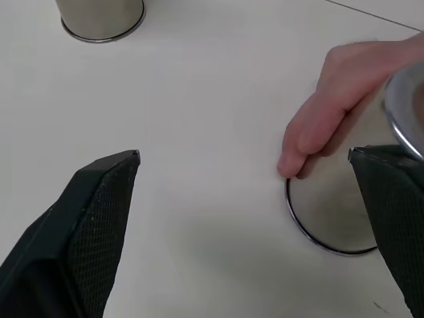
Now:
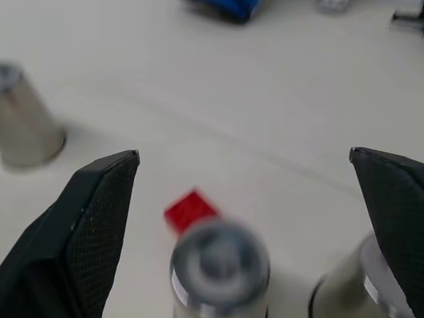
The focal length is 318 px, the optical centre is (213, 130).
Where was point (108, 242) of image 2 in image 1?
on the gripper
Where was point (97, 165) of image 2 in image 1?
on the gripper
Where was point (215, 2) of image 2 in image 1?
out of view
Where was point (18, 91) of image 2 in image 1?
out of view
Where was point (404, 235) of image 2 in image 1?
on the gripper
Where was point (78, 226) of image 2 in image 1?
on the gripper
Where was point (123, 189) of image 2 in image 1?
on the gripper
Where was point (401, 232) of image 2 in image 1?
on the gripper
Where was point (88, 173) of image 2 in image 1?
on the gripper
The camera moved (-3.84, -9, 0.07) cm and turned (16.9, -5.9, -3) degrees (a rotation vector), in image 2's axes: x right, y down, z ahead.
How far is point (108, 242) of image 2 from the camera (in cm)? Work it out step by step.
Match in image 1: it moves with the camera, so can't triangulate
Estimated depth: about 7.6 cm
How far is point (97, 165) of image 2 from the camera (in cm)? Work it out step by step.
Match in image 1: it moves with the camera, so can't triangulate
Estimated depth: about 8.2 cm
